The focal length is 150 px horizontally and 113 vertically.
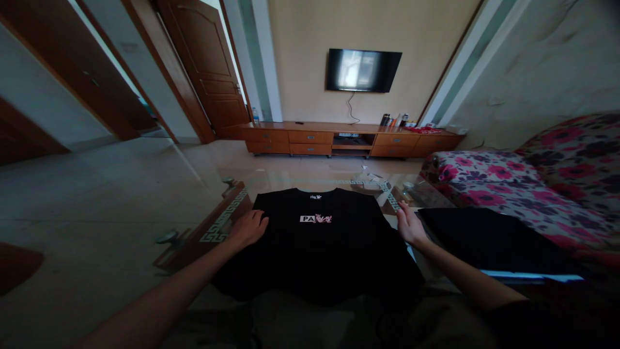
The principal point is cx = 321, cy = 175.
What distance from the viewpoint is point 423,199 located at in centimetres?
106.8

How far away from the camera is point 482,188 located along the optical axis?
2.587 ft

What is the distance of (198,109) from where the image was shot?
68.01 inches

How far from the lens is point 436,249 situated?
34.7cm

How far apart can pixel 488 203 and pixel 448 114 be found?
147.3 cm

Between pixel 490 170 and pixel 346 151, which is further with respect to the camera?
pixel 346 151

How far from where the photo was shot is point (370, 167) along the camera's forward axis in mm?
1795

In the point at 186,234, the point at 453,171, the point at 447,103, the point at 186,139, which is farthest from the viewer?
the point at 186,139

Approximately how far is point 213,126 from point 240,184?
172.7 cm

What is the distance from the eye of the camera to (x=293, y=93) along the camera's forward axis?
60.87 inches

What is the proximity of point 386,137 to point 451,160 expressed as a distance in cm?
81.6

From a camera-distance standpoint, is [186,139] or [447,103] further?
[186,139]

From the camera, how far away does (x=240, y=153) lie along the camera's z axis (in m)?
1.839

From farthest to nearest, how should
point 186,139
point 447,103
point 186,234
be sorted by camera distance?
point 186,139, point 447,103, point 186,234

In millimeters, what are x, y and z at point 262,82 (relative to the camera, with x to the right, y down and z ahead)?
(-567, -1183, 1445)

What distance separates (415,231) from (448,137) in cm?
173.8

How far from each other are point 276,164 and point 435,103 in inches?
78.56

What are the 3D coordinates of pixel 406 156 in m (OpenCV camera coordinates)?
(0.973, -0.293, 1.734)

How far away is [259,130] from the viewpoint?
5.074ft

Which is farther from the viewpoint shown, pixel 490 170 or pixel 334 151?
pixel 334 151

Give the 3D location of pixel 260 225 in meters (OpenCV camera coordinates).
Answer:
(-0.179, 0.195, 0.439)

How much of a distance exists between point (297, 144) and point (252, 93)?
2.607 ft

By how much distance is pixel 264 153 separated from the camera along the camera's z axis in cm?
176.0
